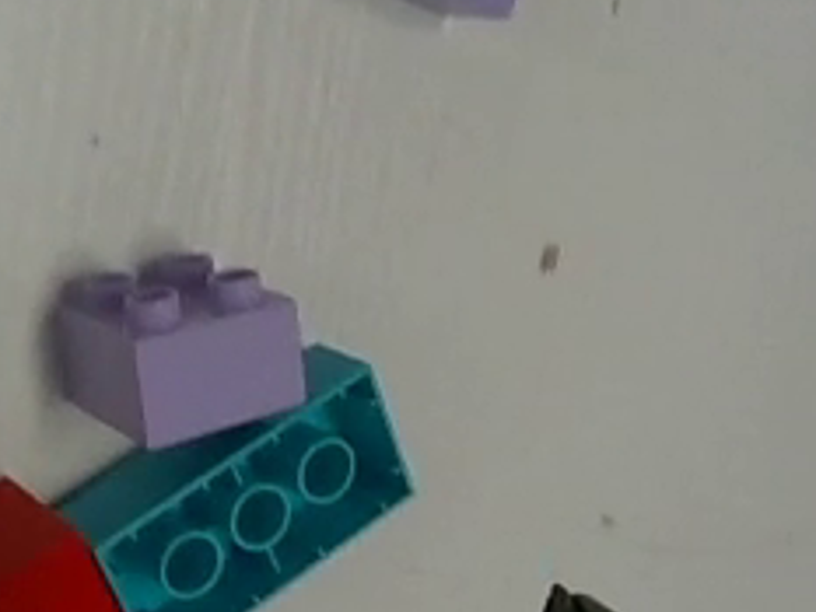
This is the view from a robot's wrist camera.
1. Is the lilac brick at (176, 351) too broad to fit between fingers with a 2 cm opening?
yes
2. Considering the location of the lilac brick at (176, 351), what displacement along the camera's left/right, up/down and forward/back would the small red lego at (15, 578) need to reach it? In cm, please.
right by 2.6 cm / up by 3.7 cm / forward by 0.1 cm
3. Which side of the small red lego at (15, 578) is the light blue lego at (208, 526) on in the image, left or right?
right
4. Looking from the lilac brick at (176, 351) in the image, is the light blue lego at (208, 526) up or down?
down
